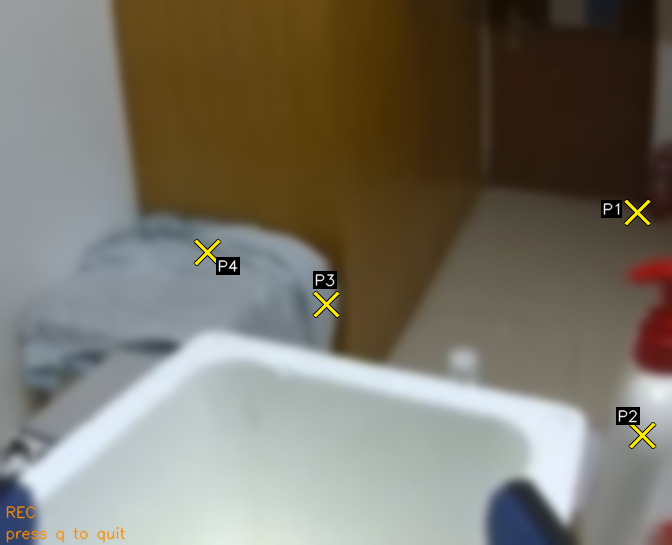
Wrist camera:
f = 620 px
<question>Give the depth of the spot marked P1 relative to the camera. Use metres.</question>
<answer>It's roughly 3.39 metres from the lens.</answer>
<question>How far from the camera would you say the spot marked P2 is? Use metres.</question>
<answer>It's roughly 0.27 metres from the lens.</answer>
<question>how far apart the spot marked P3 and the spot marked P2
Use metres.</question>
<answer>Estimated: 1.18 metres.</answer>
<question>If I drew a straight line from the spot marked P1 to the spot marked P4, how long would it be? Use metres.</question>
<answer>Around 2.91 metres.</answer>
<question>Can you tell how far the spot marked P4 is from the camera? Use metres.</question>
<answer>1.43 metres from the camera.</answer>
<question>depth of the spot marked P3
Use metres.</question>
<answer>Maybe 1.44 metres.</answer>
